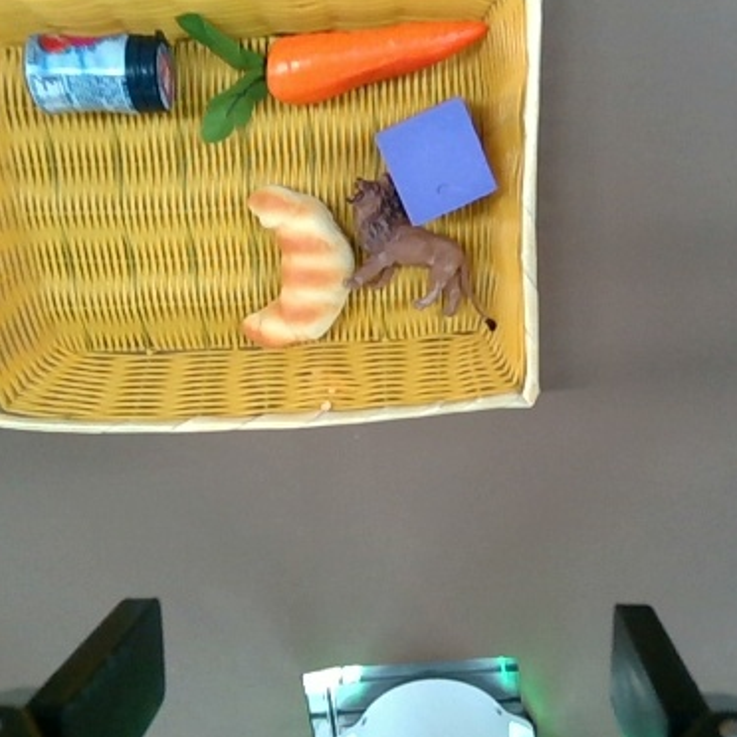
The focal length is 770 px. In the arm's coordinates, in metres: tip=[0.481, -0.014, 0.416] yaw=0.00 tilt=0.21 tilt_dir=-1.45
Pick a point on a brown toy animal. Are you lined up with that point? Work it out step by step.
Brown toy animal: at (395, 244)
Where the gripper would land: (409, 252)
Gap right in the image ≈ -0.009 m
Gap up in the image ≈ 0.006 m
Image right, in the arm's axes = (cos(yaw), sin(yaw)) = (cos(0.00), sin(0.00)) = (1.000, 0.000)
Image up, in the arm's axes = (-sin(yaw), cos(yaw)) = (0.000, 1.000)
Move = gap right · image right + gap up · image up = -0.009 · (1.000, 0.000) + 0.006 · (0.000, 1.000) = (-0.009, 0.006) m
New position = tip + move = (0.481, -0.014) + (-0.009, 0.006) = (0.472, -0.008) m
Distance to move = √((-0.009)² + 0.006²) = 0.011 m
Lined up (within 0.02 m)? 0.011 < 0.02, so yes
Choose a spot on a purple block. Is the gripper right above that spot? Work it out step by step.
Purple block: at (434, 155)
Where the gripper would land: (409, 252)
Gap right in the image ≈ 0.018 m
Gap up in the image ≈ 0.066 m
Image right, in the arm's axes = (cos(yaw), sin(yaw)) = (cos(0.00), sin(0.00)) = (1.000, 0.000)
Image up, in the arm's axes = (-sin(yaw), cos(yaw)) = (0.000, 1.000)
Move = gap right · image right + gap up · image up = 0.018 · (1.000, 0.000) + 0.066 · (0.000, 1.000) = (0.018, 0.066) m
New position = tip + move = (0.481, -0.014) + (0.018, 0.066) = (0.499, 0.052) m
Distance to move = √(0.018² + 0.066²) = 0.068 m
Lined up (within 0.02 m)? 0.068 ≥ 0.02, so no
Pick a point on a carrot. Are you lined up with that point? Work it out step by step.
Carrot: at (308, 70)
Where the gripper would land: (409, 252)
Gap right in the image ≈ -0.059 m
Gap up in the image ≈ 0.118 m
Image right, in the arm's axes = (cos(yaw), sin(yaw)) = (cos(0.00), sin(0.00)) = (1.000, 0.000)
Image up, in the arm's axes = (-sin(yaw), cos(yaw)) = (0.000, 1.000)
Move = gap right · image right + gap up · image up = -0.059 · (1.000, 0.000) + 0.118 · (0.000, 1.000) = (-0.059, 0.118) m
New position = tip + move = (0.481, -0.014) + (-0.059, 0.118) = (0.422, 0.104) m
Distance to move = √((-0.059)² + 0.118²) = 0.132 m
Lined up (within 0.02 m)? 0.132 ≥ 0.02, so no
